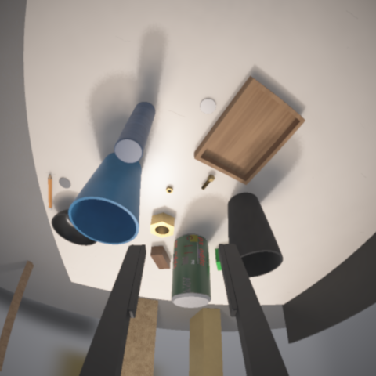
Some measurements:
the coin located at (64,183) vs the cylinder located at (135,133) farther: the coin
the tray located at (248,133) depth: 26 cm
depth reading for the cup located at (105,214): 28 cm
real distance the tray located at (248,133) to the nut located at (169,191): 14 cm
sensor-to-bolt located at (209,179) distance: 31 cm
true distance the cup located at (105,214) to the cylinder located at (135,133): 14 cm
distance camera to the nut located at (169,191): 33 cm
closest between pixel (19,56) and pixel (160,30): pixel (160,30)
